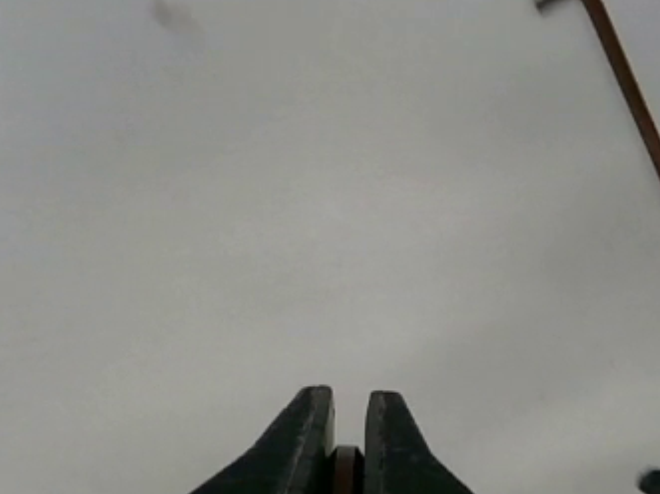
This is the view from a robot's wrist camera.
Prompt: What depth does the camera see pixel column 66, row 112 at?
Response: That's 33.8 centimetres.

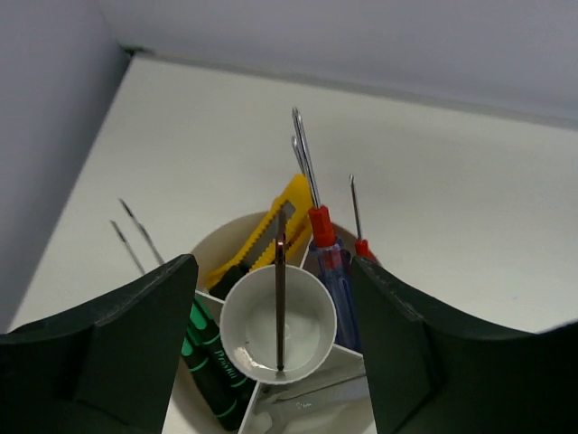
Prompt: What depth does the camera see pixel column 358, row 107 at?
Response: That's 37.5 centimetres.

